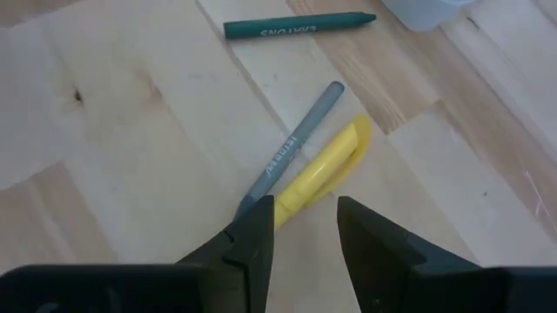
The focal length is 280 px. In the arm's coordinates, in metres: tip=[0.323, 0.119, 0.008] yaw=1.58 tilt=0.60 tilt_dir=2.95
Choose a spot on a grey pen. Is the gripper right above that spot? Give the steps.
Grey pen: at (275, 169)
Going straight down, the gripper lands at: (296, 209)
Error right in the image ≈ -0.009 m
Error up in the image ≈ 0.019 m
Image right, in the arm's axes = (cos(yaw), sin(yaw)) = (cos(1.58), sin(1.58)) = (-0.009, 1.000)
Image up, in the arm's axes = (-sin(yaw), cos(yaw)) = (-1.000, -0.009)
Move = error right × image right + error up × image up = -0.009 × (-0.009, 1.000) + 0.019 × (-1.000, -0.009) = (-0.019, -0.009) m
New position = tip + move = (0.323, 0.119) + (-0.019, -0.009) = (0.304, 0.110) m
Distance to move = √((-0.019)² + (-0.009)²) = 0.021 m
Lined up (within 0.02 m)? 0.021 ≥ 0.02, so no
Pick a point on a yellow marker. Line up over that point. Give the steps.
Yellow marker: at (316, 182)
Going straight down, the gripper lands at: (296, 209)
Error right in the image ≈ 0.009 m
Error up in the image ≈ 0.013 m
Image right, in the arm's axes = (cos(yaw), sin(yaw)) = (cos(1.58), sin(1.58)) = (-0.009, 1.000)
Image up, in the arm's axes = (-sin(yaw), cos(yaw)) = (-1.000, -0.009)
Move = error right × image right + error up × image up = 0.009 × (-0.009, 1.000) + 0.013 × (-1.000, -0.009) = (-0.013, 0.009) m
New position = tip + move = (0.323, 0.119) + (-0.013, 0.009) = (0.310, 0.128) m
Distance to move = √((-0.013)² + 0.009²) = 0.016 m
Lined up before moving (within 0.02 m)? 0.016 < 0.02, so yes
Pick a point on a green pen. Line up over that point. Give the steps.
Green pen: at (351, 20)
Going straight down, the gripper lands at: (296, 209)
Error right in the image ≈ 0.033 m
Error up in the image ≈ 0.107 m
Image right, in the arm's axes = (cos(yaw), sin(yaw)) = (cos(1.58), sin(1.58)) = (-0.009, 1.000)
Image up, in the arm's axes = (-sin(yaw), cos(yaw)) = (-1.000, -0.009)
Move = error right × image right + error up × image up = 0.033 × (-0.009, 1.000) + 0.107 × (-1.000, -0.009) = (-0.107, 0.032) m
New position = tip + move = (0.323, 0.119) + (-0.107, 0.032) = (0.216, 0.151) m
Distance to move = √((-0.107)² + 0.032²) = 0.112 m
Lined up before moving (within 0.02 m)? 0.112 ≥ 0.02, so no
